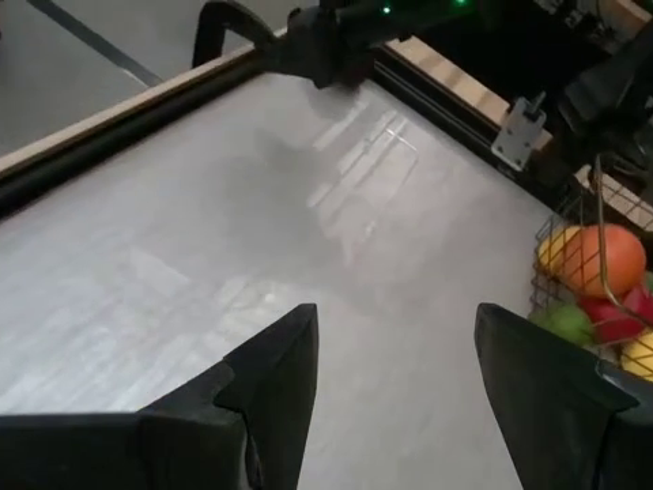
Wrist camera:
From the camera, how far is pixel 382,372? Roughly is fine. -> Close to 14 inches.
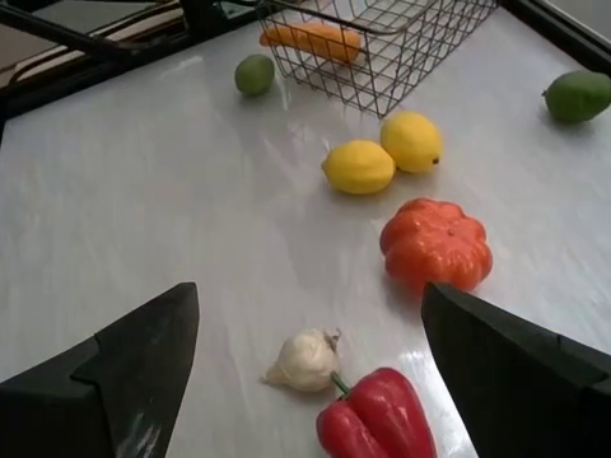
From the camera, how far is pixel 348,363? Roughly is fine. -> Close to 13 inches.
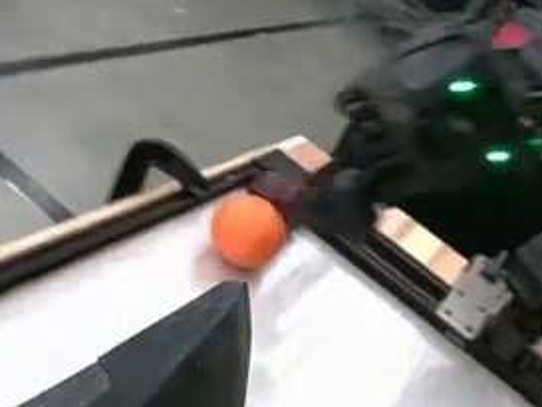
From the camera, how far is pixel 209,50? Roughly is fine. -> Close to 127 inches.
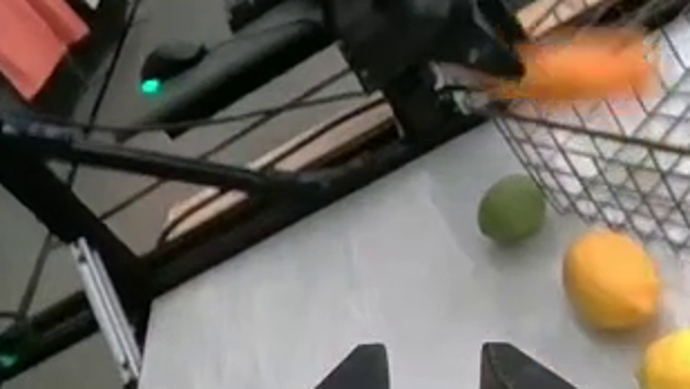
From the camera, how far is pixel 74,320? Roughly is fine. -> Close to 33 inches.
